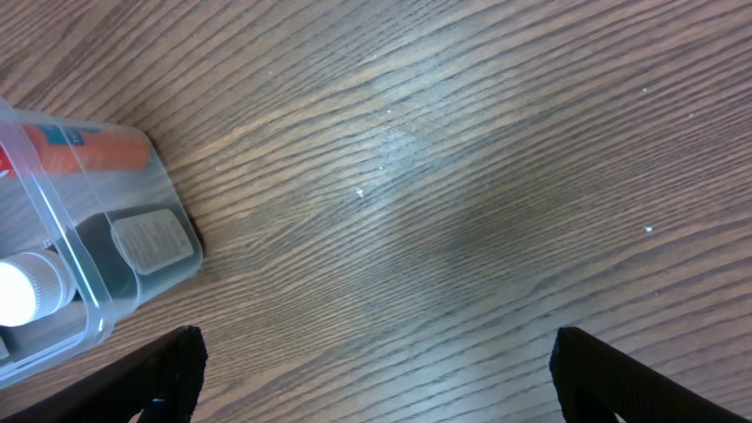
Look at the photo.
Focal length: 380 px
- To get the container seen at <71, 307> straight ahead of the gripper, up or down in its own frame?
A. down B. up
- A.
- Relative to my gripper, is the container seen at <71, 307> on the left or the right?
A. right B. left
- B.
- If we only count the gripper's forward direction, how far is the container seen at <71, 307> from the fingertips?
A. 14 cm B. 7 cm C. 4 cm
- B.
